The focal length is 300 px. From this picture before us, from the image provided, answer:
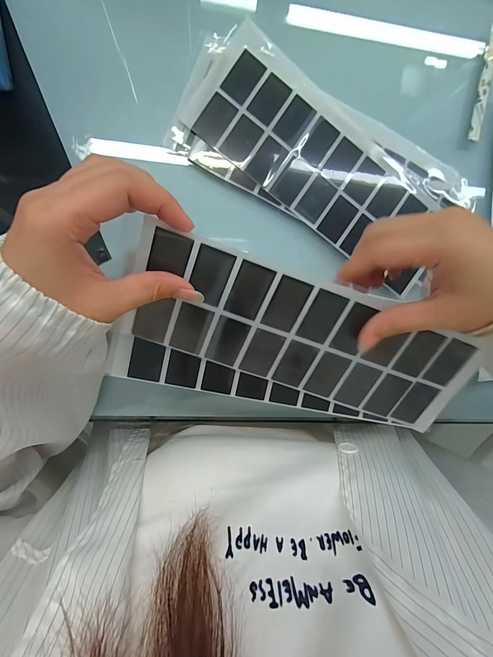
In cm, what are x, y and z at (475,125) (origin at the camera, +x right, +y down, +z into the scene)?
(23.0, -20.4, 30.1)

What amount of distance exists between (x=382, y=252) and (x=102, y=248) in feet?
0.777

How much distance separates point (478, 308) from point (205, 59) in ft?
0.977

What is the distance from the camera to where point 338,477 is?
0.236 meters

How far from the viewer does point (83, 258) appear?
6.10 inches

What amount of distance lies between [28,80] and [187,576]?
38.0 centimetres

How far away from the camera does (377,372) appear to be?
9.66 inches

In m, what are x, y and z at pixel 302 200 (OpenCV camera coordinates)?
(0.054, -0.123, 0.286)

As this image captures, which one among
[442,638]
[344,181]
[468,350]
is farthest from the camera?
[344,181]

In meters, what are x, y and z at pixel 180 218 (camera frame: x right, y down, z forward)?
(-0.039, -0.064, 0.175)

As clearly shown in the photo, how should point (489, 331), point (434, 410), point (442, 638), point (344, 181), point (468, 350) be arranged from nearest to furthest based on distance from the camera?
point (442, 638) → point (489, 331) → point (468, 350) → point (434, 410) → point (344, 181)

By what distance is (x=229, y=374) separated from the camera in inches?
9.59

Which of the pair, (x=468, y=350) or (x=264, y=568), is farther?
(x=468, y=350)

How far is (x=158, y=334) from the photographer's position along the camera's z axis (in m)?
0.227

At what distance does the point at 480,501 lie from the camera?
27.4 centimetres

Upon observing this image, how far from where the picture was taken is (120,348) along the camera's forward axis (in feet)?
0.754

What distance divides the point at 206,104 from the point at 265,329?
8.25 inches

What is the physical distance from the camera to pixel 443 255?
0.564 feet

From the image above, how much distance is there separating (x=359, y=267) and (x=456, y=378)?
0.132 metres

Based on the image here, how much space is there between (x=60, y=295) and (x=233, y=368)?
0.436 feet

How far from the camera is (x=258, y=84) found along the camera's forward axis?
0.269m

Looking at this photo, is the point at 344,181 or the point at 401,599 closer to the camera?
the point at 401,599
